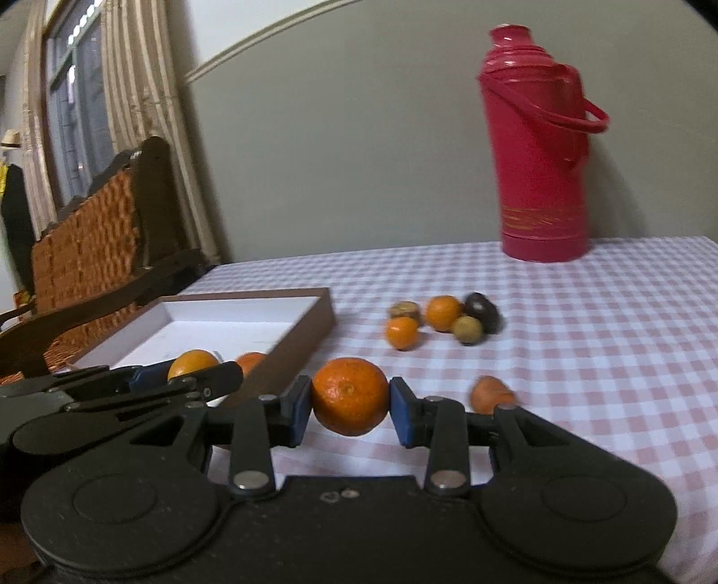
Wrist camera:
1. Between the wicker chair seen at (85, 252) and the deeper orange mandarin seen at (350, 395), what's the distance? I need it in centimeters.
117.6 cm.
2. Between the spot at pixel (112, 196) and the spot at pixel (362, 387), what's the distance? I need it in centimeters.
95.6 cm.
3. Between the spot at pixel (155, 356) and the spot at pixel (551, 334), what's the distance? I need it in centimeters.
47.4 cm.
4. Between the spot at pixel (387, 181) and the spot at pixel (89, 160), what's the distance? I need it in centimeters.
151.2 cm.
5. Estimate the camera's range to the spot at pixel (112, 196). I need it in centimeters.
72.2 cm.
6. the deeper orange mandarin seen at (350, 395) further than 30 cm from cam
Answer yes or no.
No.
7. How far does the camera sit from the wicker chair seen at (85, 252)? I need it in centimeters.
85.6 cm.
